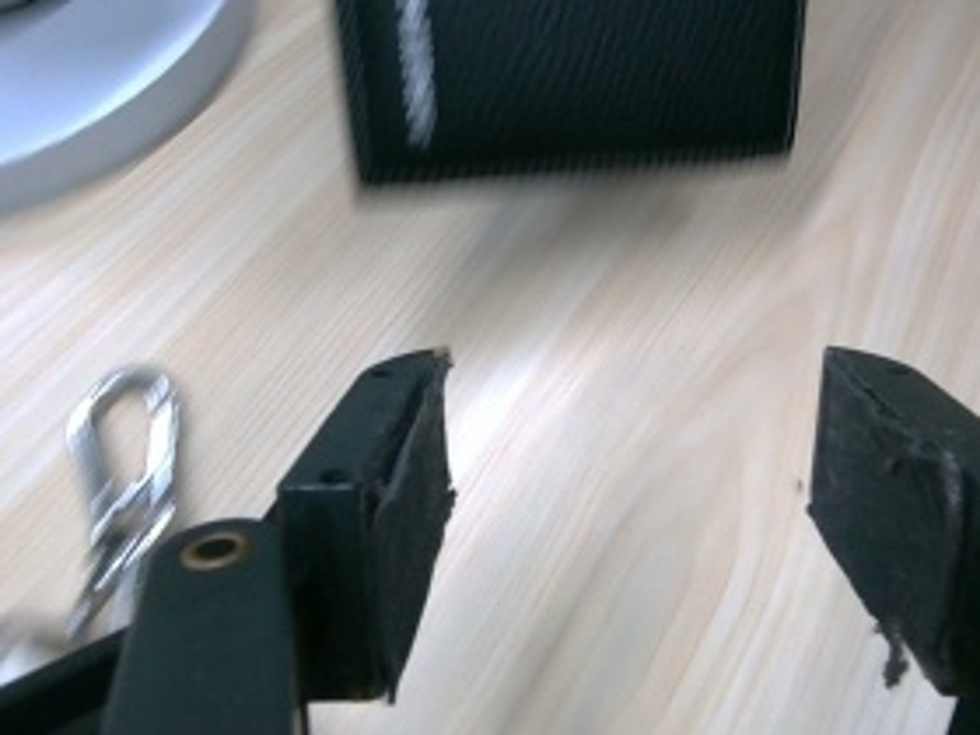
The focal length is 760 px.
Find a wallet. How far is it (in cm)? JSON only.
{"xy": [568, 43], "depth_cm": 14.2}
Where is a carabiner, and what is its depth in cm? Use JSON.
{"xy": [124, 470], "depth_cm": 17.0}
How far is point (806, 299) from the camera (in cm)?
19.9
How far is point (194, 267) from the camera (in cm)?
19.7
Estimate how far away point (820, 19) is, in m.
0.254
